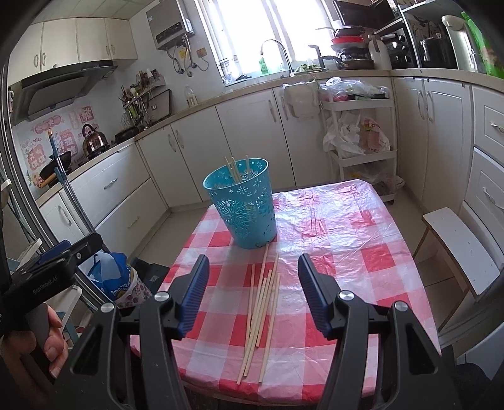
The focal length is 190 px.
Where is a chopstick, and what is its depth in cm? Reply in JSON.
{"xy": [277, 284], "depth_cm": 31.8}
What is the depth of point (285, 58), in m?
1.222
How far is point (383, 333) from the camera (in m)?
0.059
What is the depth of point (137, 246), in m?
1.259
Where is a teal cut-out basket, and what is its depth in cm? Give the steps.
Position in the image: (244, 205)
Edge pixels: (216, 208), (272, 200)
Apparent size = sqrt((272 - 216)^2 + (208 - 200)^2) = 57 px
Real size ≈ 10.9 cm
Depth = focal length * real size / apparent size = 190 * 10.9 / 57 = 36.3 cm
